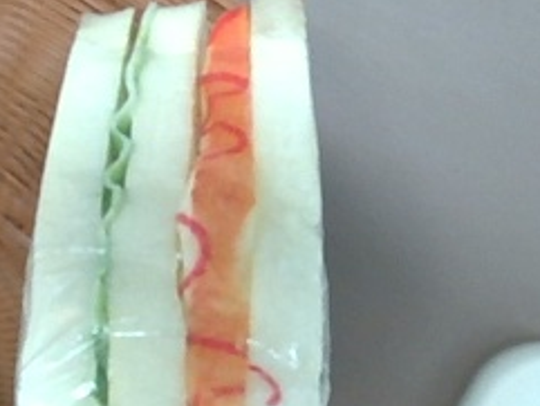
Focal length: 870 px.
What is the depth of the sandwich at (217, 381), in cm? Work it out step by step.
True size ≈ 4.7 cm
Edges: (16, 381), (328, 381)
Size in pixels = 328 − 16 = 312 px
Depth = focal length × true size ÷ size in pixels = 870 × 4.7 ÷ 312 = 13.1 cm
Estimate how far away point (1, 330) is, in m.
0.406
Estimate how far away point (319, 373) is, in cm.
13.0
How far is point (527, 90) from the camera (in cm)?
37.7
